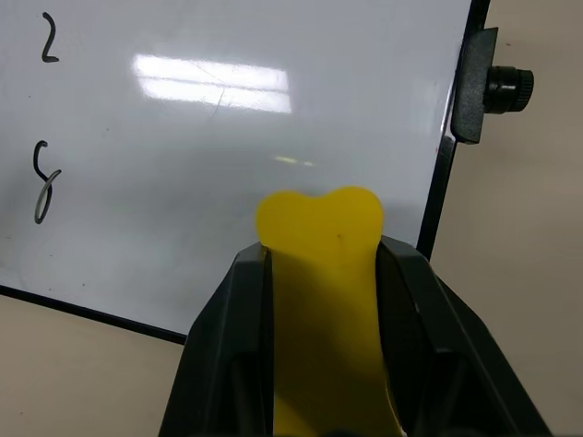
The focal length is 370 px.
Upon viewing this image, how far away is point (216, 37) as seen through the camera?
0.440ft

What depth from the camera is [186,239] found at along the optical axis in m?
0.139

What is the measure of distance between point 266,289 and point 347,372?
29 mm

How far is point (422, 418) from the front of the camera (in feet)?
0.222

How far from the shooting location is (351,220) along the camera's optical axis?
0.091 m

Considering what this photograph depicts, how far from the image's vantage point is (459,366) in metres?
0.062

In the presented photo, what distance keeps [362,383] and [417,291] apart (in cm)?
3.0

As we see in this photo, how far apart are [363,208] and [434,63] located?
63 millimetres

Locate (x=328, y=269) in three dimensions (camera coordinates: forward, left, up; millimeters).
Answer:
(89, -9, -12)

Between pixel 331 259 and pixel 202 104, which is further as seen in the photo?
pixel 202 104

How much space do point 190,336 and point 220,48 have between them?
0.357 feet

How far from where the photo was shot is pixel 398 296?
0.076 meters

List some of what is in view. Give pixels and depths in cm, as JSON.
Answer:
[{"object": "yellow eraser", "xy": [319, 227], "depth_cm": 9.1}]

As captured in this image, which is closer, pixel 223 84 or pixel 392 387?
pixel 392 387

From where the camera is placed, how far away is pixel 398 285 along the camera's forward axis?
77 mm

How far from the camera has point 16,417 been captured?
0.152m

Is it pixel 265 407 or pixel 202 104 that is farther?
pixel 202 104

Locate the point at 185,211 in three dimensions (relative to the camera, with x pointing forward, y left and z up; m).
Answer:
(0.138, 0.040, 0.003)
